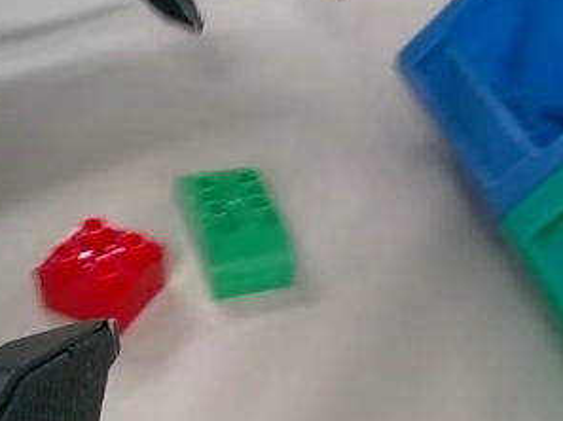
Operator: Which direction, right or left, must x grow across the image so that the red block at <105, 272> gets a larger x than the green block at <230, 213>?
Robot: Left
Operator: Would the red block at <105, 272> mostly fit inside a crop of the image's left half?
Robot: Yes
Operator: If the blue bin at <546, 48> were knocked straight sideways toward the closer of the photo's left and right edges, which edge would it head for, right or left?
Robot: Right
